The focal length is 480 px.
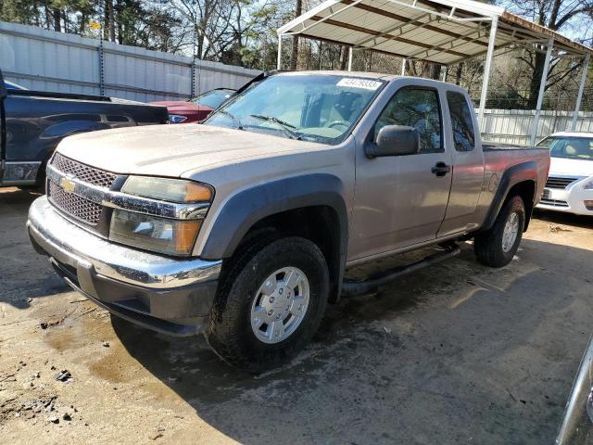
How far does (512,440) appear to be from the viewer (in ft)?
8.76

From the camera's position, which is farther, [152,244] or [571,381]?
[571,381]

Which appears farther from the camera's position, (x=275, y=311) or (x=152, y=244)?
(x=275, y=311)

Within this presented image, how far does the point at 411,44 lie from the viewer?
13219 mm

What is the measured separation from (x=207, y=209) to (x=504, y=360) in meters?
2.51

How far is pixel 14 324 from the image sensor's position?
3.41m

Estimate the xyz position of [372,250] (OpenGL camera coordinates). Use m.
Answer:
(0.60, -0.22, -3.74)

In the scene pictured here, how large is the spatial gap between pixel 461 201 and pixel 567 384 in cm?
185

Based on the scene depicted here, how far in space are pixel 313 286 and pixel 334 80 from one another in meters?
1.72

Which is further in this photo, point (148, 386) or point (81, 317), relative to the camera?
point (81, 317)

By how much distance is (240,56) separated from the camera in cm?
3366

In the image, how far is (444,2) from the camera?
9820mm

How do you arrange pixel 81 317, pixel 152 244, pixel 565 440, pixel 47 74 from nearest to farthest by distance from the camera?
1. pixel 565 440
2. pixel 152 244
3. pixel 81 317
4. pixel 47 74

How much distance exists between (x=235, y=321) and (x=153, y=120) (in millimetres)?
4803

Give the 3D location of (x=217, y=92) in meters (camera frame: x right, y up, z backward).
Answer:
(-1.80, 2.96, -10.91)

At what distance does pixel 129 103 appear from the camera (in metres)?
6.85

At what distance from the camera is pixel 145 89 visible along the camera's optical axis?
1416cm

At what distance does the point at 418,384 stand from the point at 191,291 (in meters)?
1.65

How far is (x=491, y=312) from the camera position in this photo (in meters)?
4.41

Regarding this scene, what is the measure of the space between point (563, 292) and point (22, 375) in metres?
5.04

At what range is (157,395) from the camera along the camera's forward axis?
9.12 ft

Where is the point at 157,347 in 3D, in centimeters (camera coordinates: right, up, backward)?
(-96, -86, -330)

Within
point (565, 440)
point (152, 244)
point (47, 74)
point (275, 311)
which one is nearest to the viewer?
point (565, 440)
